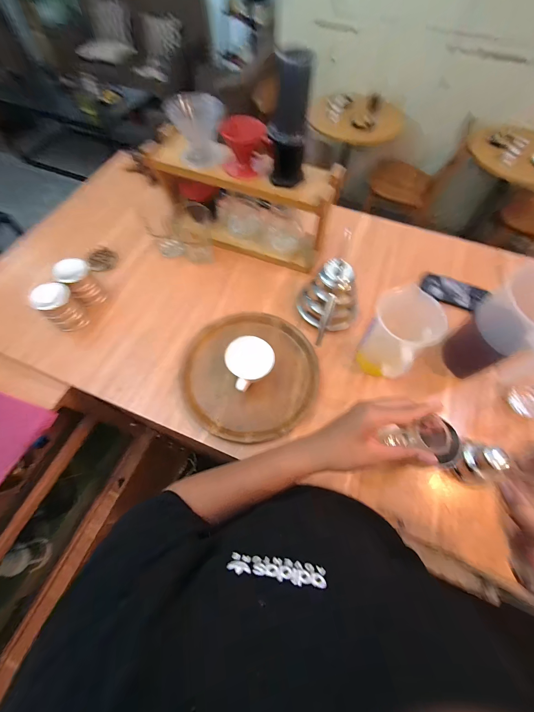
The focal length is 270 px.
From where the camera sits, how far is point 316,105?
1631 millimetres

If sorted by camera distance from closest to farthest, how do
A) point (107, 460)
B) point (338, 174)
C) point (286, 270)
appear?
point (338, 174)
point (286, 270)
point (107, 460)

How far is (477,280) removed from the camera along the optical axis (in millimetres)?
708

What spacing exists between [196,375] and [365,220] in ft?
2.186

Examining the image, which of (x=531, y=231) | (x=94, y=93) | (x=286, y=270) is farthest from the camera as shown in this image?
(x=94, y=93)

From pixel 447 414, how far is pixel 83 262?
0.865 m

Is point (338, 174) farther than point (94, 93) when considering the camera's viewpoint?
No

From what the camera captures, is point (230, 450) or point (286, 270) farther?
point (286, 270)

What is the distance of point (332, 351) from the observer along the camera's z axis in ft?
1.990

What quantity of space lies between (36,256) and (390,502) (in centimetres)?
102.0

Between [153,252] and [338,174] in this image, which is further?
[153,252]

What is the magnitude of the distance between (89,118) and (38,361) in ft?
7.872

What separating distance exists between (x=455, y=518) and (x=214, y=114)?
96.7 cm

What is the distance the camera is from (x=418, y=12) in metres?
1.501

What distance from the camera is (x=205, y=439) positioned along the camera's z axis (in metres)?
0.521

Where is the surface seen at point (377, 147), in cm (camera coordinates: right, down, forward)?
(79.4, -149.9, 194.9)

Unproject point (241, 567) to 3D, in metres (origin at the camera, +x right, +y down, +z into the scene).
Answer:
(-0.020, 0.169, 0.218)

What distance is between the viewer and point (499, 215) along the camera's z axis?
1.675 metres

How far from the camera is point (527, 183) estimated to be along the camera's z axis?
1514mm

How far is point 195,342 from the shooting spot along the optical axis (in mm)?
614

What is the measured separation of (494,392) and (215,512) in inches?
24.09

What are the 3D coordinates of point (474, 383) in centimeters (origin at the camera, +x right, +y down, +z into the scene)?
(45.2, 5.9, 59.2)

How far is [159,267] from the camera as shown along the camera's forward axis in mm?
711
